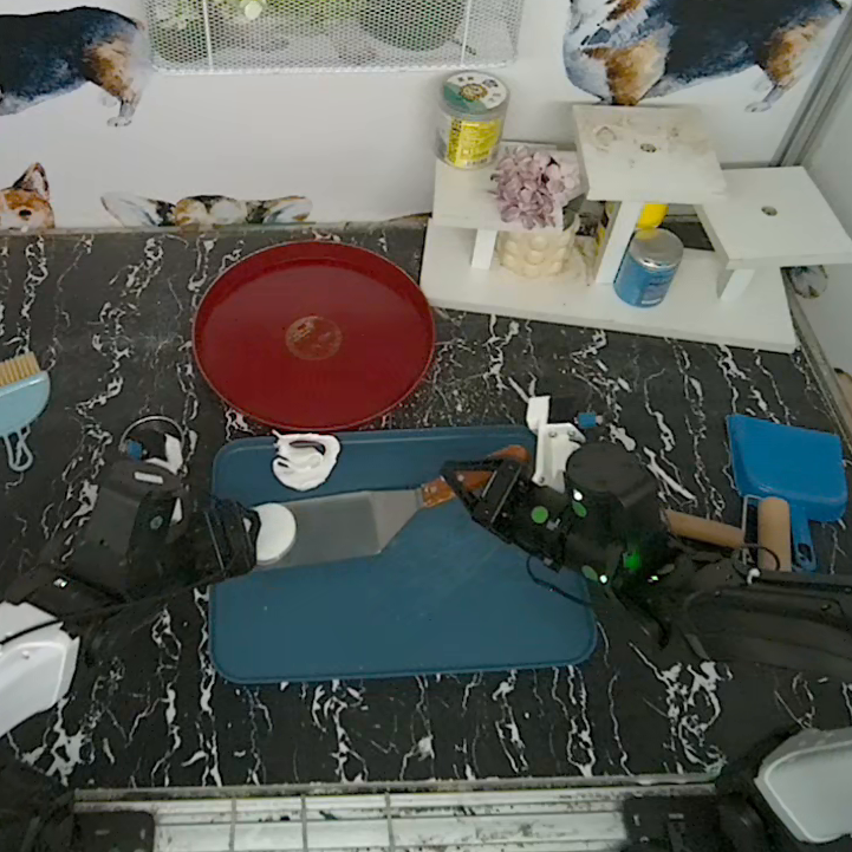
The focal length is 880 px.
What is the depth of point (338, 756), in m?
0.808
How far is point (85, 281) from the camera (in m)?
1.190
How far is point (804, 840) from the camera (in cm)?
63.1
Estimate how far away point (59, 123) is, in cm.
113.5
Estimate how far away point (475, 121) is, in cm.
103.9
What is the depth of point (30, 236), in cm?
124.8
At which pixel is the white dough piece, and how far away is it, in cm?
(303, 461), 98.6 cm
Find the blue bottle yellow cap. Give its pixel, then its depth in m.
(648, 267), 1.078 m
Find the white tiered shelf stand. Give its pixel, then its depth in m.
(642, 226), 1.087 m
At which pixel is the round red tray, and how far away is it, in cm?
(313, 335), 111.9 cm
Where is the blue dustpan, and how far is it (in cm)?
(768, 460), 100.3 cm
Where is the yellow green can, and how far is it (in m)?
(472, 106), 1.031 m
